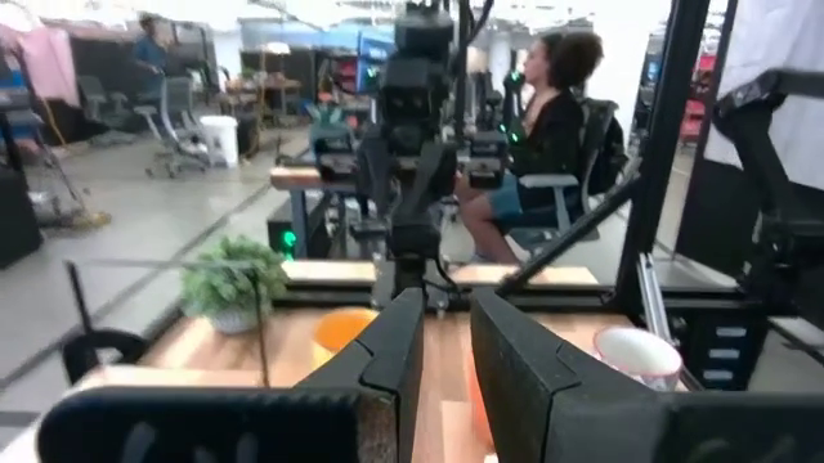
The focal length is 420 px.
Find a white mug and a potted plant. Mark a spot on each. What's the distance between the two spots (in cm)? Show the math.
White mug: at (631, 349), depth ≈ 44.2 cm
Potted plant: at (219, 290), depth ≈ 55.7 cm
Difference across the image ≈ 49.5 cm
Depth difference = 55.7 − 44.2 = 11.5 cm
Total distance = √(difference across the image² + depth difference²) = √(49.5² + 11.5²) = 50.8 cm
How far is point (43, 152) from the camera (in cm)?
388.2
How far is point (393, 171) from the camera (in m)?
0.392
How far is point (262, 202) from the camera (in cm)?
394.6
